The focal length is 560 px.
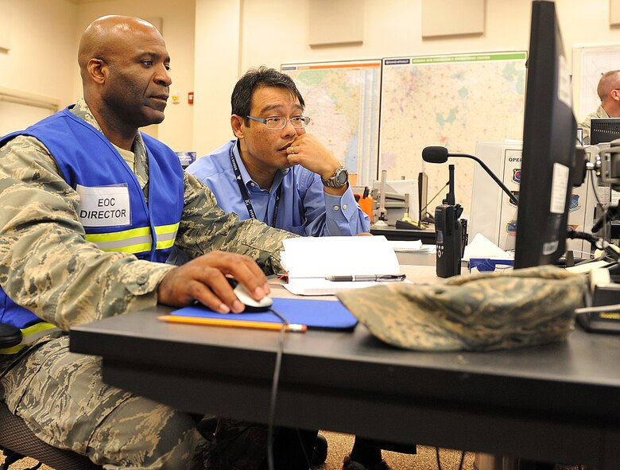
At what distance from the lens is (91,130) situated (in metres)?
1.25

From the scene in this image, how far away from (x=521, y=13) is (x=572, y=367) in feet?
16.0

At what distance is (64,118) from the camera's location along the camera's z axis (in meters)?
1.24

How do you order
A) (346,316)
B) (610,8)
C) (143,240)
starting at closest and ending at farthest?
(346,316) → (143,240) → (610,8)

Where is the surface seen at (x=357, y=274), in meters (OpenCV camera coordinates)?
(0.09, 0.08, 1.08)

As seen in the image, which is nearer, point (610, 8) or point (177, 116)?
point (610, 8)

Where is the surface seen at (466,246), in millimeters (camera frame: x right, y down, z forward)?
(513, 36, 1824)

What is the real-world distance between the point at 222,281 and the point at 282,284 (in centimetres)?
38

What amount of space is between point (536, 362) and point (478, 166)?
1.66 metres

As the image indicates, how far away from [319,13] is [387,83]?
94 cm

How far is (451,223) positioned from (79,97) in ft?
20.2

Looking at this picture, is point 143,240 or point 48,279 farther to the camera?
point 143,240

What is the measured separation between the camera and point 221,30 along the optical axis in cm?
540

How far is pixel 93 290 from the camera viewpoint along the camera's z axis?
0.79 metres

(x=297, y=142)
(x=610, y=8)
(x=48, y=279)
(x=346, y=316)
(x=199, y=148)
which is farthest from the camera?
(x=199, y=148)

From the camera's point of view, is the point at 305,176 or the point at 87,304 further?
the point at 305,176

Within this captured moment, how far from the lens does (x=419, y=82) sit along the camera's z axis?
4973 mm

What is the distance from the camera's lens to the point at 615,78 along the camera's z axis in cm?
398

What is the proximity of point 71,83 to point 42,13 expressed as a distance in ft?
2.59

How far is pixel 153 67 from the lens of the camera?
1.45 metres

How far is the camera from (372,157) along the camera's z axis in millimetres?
5199

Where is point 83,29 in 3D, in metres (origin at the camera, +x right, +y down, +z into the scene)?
(-2.52, -2.29, 6.21)

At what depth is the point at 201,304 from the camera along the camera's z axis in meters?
0.75
